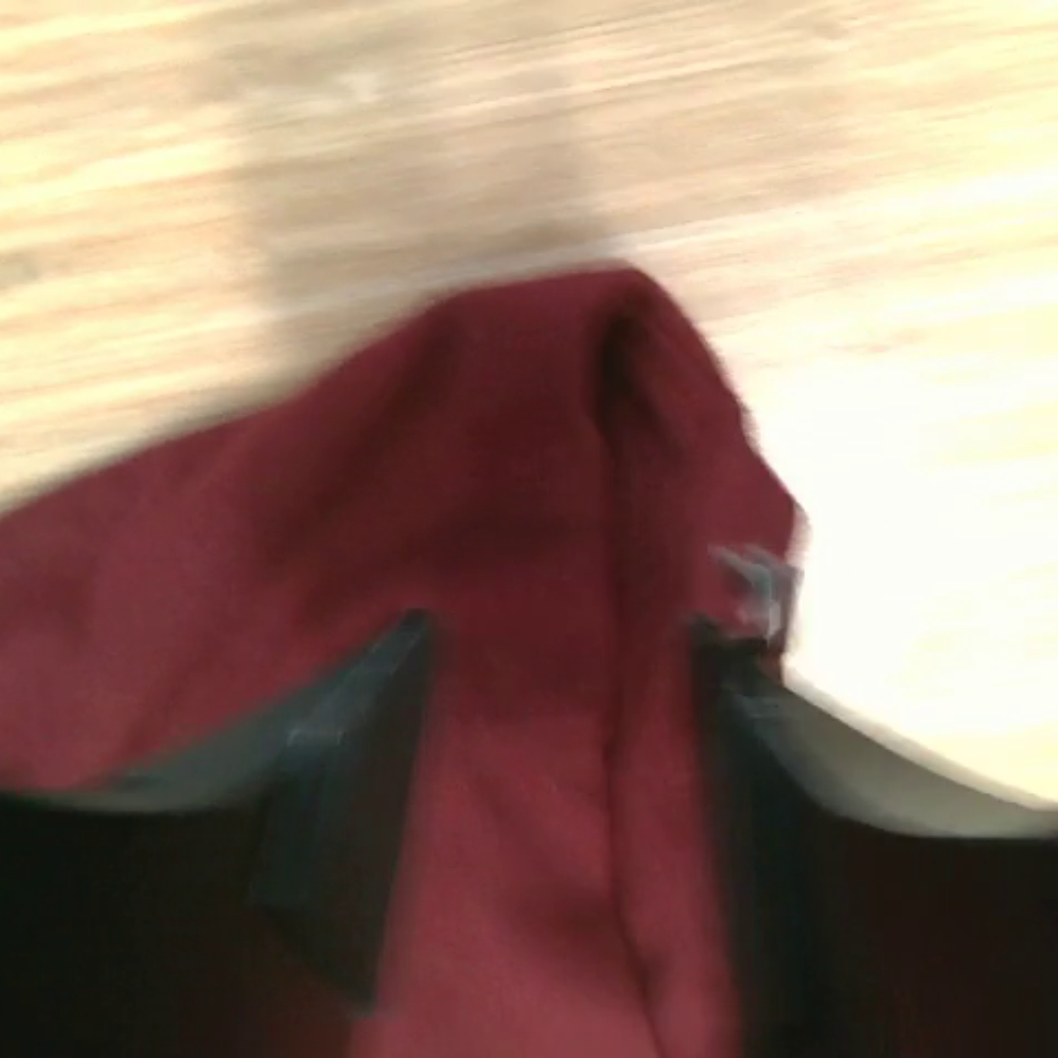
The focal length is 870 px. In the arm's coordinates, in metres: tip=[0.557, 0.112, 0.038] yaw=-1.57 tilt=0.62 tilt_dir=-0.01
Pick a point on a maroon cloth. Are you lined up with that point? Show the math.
Maroon cloth: pixel (530, 463)
Going straight down, the gripper lands at: (555, 596)
Gap right in the picture ≈ -0.005 m
Gap up in the picture ≈ 0.026 m
Picture right, in the arm's axes = (cos(yaw), sin(yaw)) = (cos(-1.57), sin(-1.57)) = (0.001, -1.000)
Picture up, in the arm's axes = (-sin(yaw), cos(yaw)) = (1.000, 0.001)
Move = gap right × picture right + gap up × picture up = -0.005 × (0.001, -1.000) + 0.026 × (1.000, 0.001) = (0.026, 0.005) m
Target = tip + move = (0.557, 0.112) + (0.026, 0.005) = (0.583, 0.117) m
Distance to move = √(0.026² + 0.005²) = 0.026 m
Lined up (within 0.02 m)? 0.026 ≥ 0.02, so no
